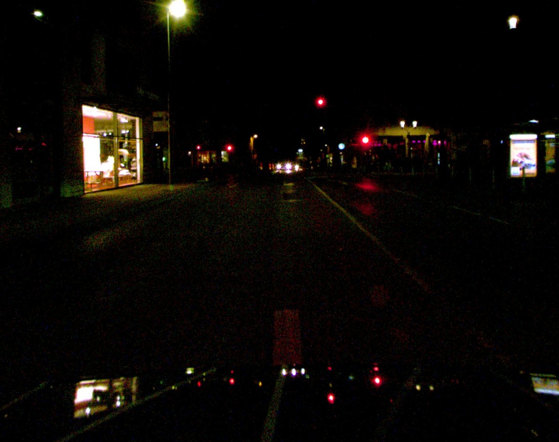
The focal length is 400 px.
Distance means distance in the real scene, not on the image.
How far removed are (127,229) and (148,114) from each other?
38.9 feet

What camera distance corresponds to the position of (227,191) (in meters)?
19.6

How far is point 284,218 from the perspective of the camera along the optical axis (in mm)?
10583

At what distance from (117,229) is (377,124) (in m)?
32.2

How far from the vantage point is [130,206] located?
13.0m

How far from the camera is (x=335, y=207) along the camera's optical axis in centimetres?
1260

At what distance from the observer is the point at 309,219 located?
10499mm

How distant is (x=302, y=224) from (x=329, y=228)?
31.1 inches

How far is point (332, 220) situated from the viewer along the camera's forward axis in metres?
10.4

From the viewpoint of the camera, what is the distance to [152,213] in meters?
12.2

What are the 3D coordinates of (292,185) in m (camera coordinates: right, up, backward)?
(0.71, 1.97, -22.06)

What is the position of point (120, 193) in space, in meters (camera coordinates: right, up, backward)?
(-6.92, 1.24, -17.47)

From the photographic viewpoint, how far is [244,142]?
191 ft

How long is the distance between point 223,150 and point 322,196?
38.8m

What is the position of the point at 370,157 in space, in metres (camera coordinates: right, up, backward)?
(9.22, 6.52, -40.30)

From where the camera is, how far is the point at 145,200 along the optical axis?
1495 cm
